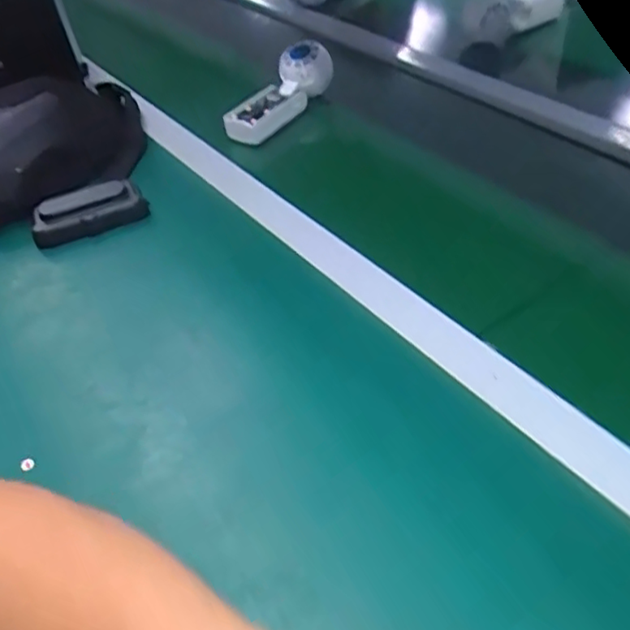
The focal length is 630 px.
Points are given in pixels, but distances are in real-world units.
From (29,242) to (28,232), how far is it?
0.011 m

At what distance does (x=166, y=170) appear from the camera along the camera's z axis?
686 mm

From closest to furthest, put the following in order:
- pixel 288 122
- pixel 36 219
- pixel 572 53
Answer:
1. pixel 36 219
2. pixel 288 122
3. pixel 572 53

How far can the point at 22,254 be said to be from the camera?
59.3cm

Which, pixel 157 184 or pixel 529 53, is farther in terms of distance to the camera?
pixel 529 53

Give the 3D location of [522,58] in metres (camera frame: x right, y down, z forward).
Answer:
(0.308, -0.381, 0.934)

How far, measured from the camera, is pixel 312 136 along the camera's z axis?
0.801 meters

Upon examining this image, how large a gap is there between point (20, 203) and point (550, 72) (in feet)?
2.885

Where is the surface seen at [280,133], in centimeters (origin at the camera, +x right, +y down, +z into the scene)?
(-4.1, -21.6, 75.0)

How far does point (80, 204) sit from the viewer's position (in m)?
0.588

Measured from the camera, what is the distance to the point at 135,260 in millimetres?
634

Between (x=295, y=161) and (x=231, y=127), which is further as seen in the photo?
(x=295, y=161)

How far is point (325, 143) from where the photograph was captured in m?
0.833

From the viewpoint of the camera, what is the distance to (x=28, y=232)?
1.964 ft

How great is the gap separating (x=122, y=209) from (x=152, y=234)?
3.8 centimetres

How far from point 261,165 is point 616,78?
727 mm

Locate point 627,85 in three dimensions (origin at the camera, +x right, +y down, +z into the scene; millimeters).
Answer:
(550, -403, 1108)

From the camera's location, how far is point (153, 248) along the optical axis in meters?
0.638

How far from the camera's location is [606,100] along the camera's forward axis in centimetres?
113.1

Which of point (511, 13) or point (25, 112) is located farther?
point (511, 13)

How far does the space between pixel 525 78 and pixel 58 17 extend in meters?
0.679

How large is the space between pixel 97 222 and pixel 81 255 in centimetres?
3.5

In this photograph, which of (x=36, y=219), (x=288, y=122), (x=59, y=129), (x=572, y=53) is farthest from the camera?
(x=572, y=53)
